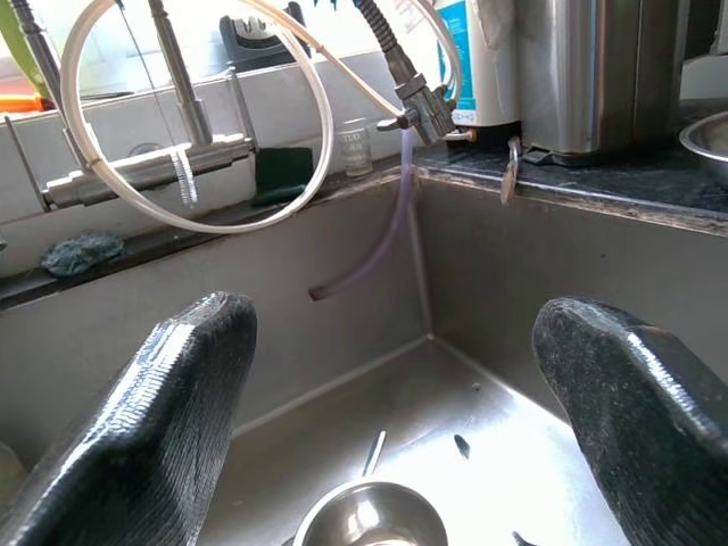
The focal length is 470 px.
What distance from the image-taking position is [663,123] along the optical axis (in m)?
0.39

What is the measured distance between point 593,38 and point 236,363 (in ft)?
1.28

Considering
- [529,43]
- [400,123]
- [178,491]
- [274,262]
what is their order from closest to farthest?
[178,491]
[400,123]
[529,43]
[274,262]

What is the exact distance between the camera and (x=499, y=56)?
0.44 metres

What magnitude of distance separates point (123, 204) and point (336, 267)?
0.728ft

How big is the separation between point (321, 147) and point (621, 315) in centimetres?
46.8

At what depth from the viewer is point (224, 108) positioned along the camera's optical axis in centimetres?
44.0

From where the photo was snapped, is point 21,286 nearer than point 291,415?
Yes

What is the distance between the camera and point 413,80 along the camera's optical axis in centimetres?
35.1

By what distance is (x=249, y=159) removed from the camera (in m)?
0.48

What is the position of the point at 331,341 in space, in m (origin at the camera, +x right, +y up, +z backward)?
(-0.044, -0.082, -0.538)

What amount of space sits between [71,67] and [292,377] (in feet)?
1.19

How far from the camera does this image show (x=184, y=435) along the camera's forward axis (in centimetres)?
6.4

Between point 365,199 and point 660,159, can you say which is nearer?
point 660,159

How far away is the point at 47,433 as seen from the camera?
1.361 feet

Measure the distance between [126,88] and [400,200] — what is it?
303 millimetres

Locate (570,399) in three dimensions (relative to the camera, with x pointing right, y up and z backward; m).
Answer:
(0.039, -0.025, -0.088)

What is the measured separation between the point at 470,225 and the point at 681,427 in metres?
0.41

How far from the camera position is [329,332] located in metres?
0.53

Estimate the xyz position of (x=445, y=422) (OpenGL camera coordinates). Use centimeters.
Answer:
(8.0, -15.7, -47.3)

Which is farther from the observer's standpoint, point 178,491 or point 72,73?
point 72,73

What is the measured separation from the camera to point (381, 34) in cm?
33.9

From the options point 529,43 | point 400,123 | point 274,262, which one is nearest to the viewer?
point 400,123
